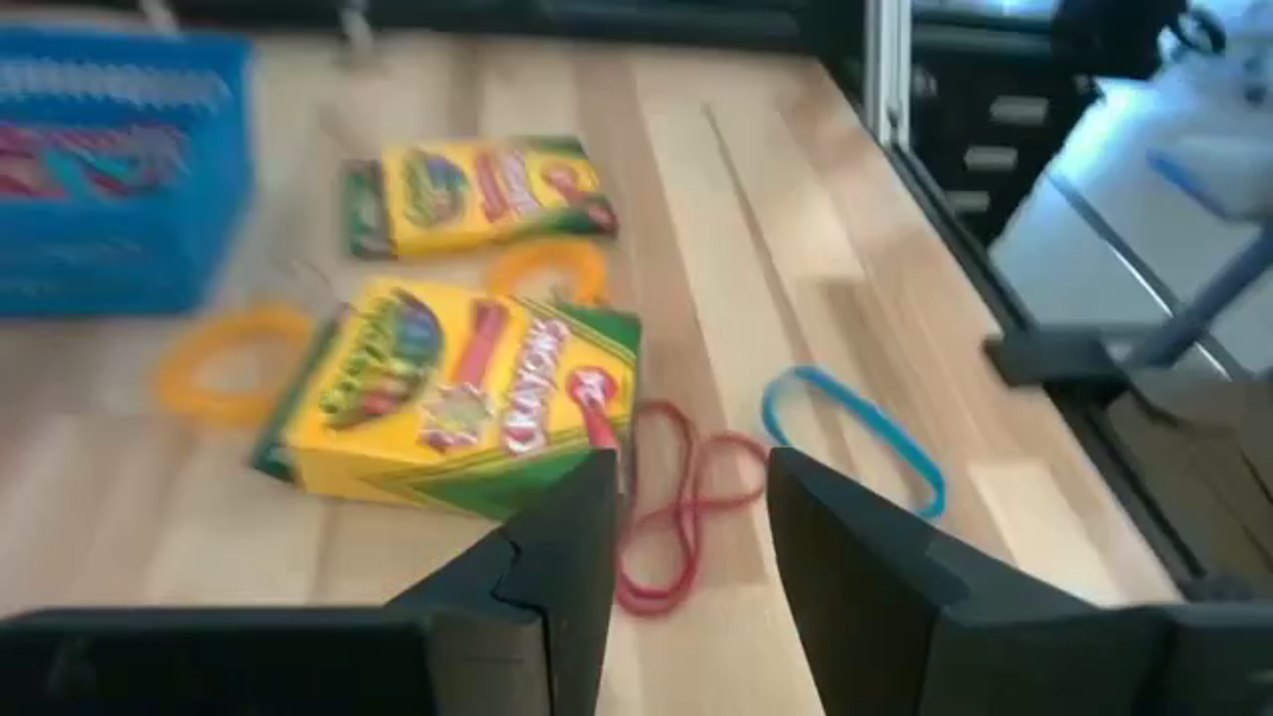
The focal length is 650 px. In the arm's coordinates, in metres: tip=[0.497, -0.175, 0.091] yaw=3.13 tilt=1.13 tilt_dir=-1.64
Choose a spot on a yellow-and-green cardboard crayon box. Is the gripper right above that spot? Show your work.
Yellow-and-green cardboard crayon box: at (462, 390)
Spot straight below the gripper: (639, 673)
Gap right in the picture ≈ -0.058 m
Gap up in the picture ≈ 0.068 m
Picture right, in the arm's axes = (cos(yaw), sin(yaw)) = (cos(3.13), sin(3.13)) = (-1.000, 0.012)
Picture up, in the arm's axes = (-sin(yaw), cos(yaw)) = (-0.012, -1.000)
Move = gap right · picture right + gap up · picture up = -0.058 · (-1.000, 0.012) + 0.068 · (-0.012, -1.000) = (0.057, -0.069) m
Target = tip + move = (0.497, -0.175) + (0.057, -0.069) = (0.554, -0.244) m
Length of the move = √(0.057² + (-0.069)²) = 0.089 m
Lined up (within 0.02 m)? 0.089 ≥ 0.02, so no
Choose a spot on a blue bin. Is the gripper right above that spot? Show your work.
Blue bin: at (104, 255)
Spot straight below the gripper: (639, 673)
Gap right in the picture ≈ -0.176 m
Gap up in the picture ≈ 0.102 m
Picture right, in the arm's axes = (cos(yaw), sin(yaw)) = (cos(3.13), sin(3.13)) = (-1.000, 0.012)
Picture up, in the arm's axes = (-sin(yaw), cos(yaw)) = (-0.012, -1.000)
Move = gap right · picture right + gap up · picture up = -0.176 · (-1.000, 0.012) + 0.102 · (-0.012, -1.000) = (0.175, -0.104) m
Target = tip + move = (0.497, -0.175) + (0.175, -0.104) = (0.672, -0.279) m
Length of the move = √(0.175² + (-0.104)²) = 0.204 m
Lined up (within 0.02 m)? 0.204 ≥ 0.02, so no
